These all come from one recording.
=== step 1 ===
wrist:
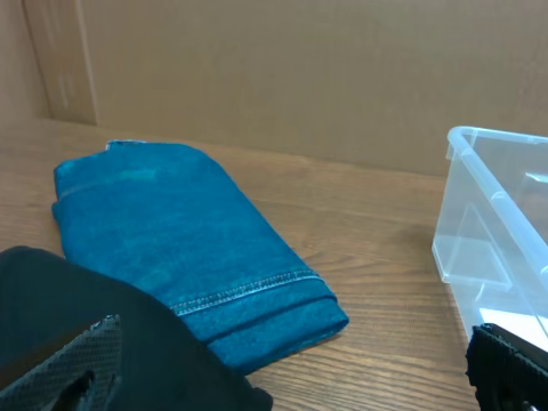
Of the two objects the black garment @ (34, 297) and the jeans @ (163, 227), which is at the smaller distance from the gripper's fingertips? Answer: the black garment
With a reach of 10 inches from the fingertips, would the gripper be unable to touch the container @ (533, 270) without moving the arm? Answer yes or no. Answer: no
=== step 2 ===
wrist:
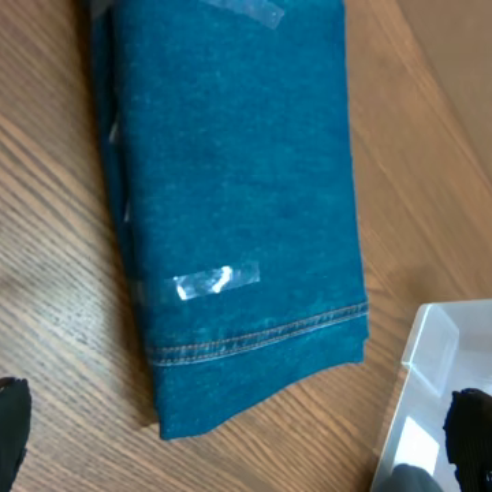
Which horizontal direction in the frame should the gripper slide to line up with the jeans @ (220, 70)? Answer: left
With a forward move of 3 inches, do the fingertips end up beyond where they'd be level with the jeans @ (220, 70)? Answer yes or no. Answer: no
